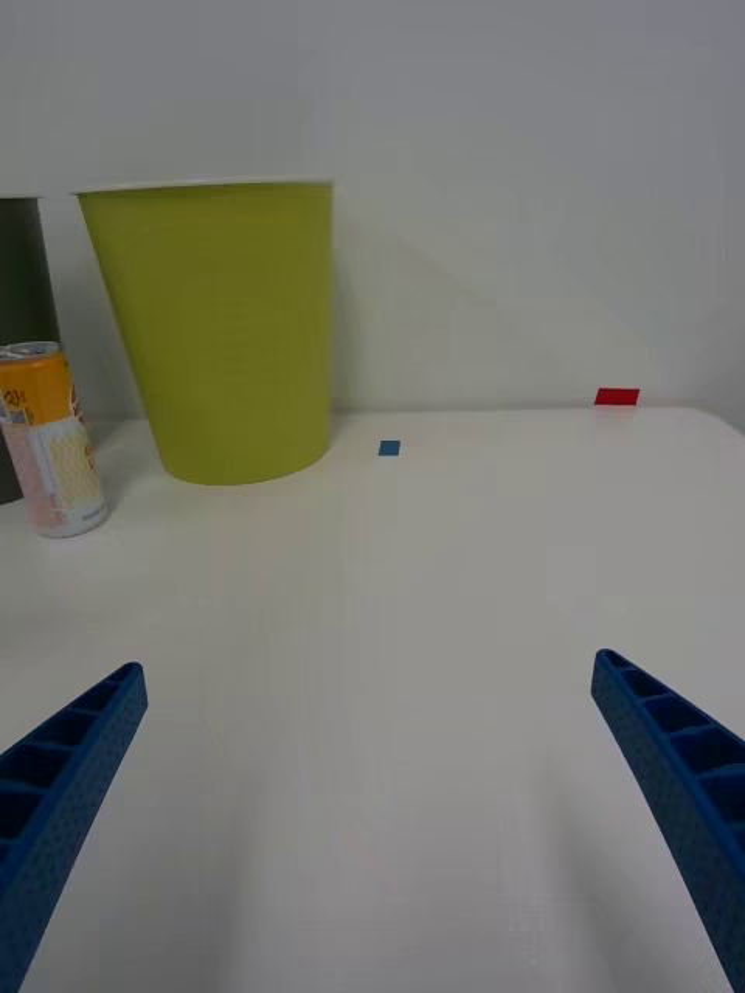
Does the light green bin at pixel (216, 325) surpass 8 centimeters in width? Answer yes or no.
Yes

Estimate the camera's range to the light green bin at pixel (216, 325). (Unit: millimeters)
443 millimeters

